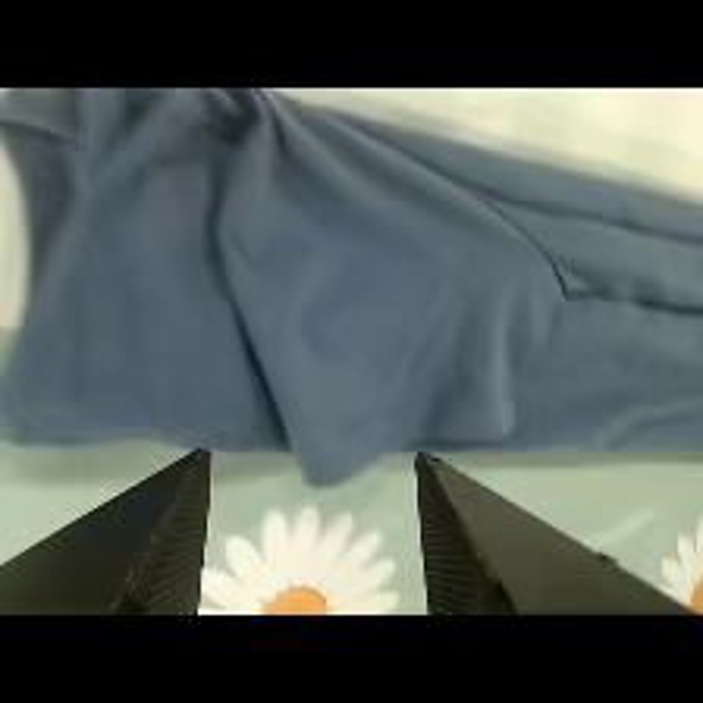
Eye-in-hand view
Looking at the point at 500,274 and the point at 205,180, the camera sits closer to the point at 205,180.
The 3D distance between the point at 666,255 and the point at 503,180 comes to 130 millimetres.
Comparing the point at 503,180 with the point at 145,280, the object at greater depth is the point at 503,180.
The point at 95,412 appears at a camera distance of 319 millimetres.
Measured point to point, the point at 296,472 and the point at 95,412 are 100 millimetres apart.
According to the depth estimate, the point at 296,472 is 364 millimetres from the camera.
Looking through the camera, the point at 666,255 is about 454 millimetres away.
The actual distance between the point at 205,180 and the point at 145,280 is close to 51 millimetres.
